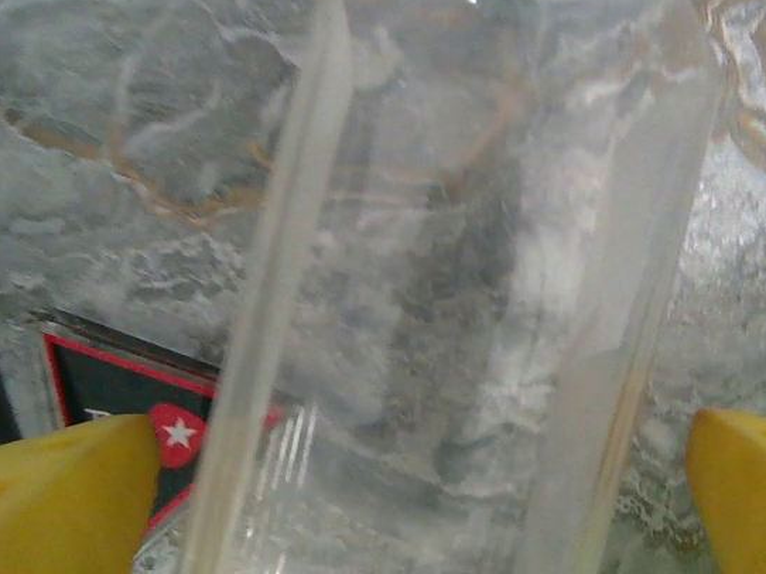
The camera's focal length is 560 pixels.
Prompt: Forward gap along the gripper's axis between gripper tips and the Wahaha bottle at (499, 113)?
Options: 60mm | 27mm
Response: 60mm

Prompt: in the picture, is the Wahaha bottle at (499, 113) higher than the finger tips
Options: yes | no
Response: yes

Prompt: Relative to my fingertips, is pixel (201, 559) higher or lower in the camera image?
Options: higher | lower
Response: lower

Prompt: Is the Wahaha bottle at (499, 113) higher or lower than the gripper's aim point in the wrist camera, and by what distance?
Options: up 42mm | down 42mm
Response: up 42mm

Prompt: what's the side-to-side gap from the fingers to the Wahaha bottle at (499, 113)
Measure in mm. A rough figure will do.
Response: Right 19mm

